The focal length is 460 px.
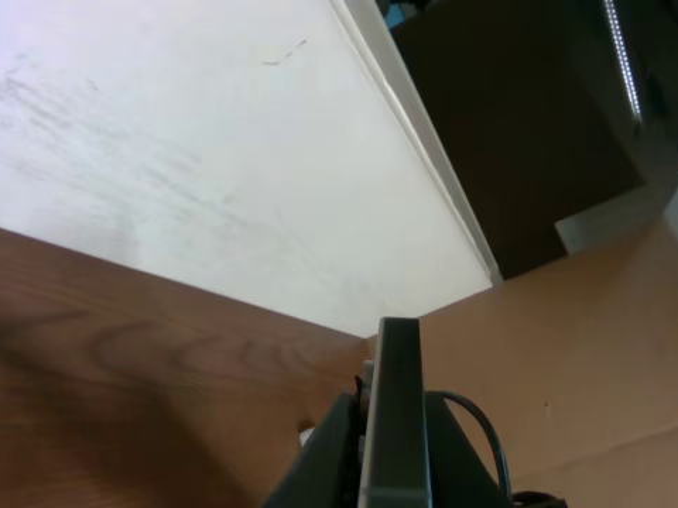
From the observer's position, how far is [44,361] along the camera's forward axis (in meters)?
0.424

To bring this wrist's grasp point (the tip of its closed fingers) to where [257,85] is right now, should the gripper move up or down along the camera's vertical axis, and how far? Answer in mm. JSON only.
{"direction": "up", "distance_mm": 165}

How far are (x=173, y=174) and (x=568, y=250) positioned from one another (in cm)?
89.9

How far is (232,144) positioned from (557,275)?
2.825 ft

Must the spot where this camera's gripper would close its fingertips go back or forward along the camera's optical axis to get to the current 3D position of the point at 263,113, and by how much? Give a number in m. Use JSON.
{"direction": "forward", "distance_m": 0.298}

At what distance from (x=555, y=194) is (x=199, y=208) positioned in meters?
0.652

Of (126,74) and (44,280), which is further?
(44,280)

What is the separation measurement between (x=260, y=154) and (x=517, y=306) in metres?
0.812

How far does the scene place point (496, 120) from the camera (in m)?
0.591

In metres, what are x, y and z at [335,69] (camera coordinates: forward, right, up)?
(0.367, -0.002, 0.147)

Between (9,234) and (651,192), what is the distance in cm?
111.9

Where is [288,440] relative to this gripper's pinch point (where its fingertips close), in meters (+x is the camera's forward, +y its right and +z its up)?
(0.609, -0.083, -0.249)

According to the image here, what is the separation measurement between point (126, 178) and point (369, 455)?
1.371 feet

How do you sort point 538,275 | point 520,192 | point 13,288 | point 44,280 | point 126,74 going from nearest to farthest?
point 126,74 < point 13,288 < point 44,280 < point 520,192 < point 538,275

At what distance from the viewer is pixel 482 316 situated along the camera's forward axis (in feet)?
3.547

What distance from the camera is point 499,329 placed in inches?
41.30

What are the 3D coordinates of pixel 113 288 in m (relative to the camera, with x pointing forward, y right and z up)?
(0.529, -0.245, -0.038)

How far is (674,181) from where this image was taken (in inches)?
35.57

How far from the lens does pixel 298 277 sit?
725 millimetres

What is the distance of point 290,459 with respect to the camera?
2.260ft

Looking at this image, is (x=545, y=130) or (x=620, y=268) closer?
(x=545, y=130)

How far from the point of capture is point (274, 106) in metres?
0.389

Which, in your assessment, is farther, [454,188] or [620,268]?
[620,268]

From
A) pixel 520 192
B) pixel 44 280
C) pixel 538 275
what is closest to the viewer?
pixel 44 280

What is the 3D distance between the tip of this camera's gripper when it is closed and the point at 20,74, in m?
0.339

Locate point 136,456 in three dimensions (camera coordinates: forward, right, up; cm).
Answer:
(46.4, -19.5, -19.7)

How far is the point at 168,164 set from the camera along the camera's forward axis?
1.387 ft
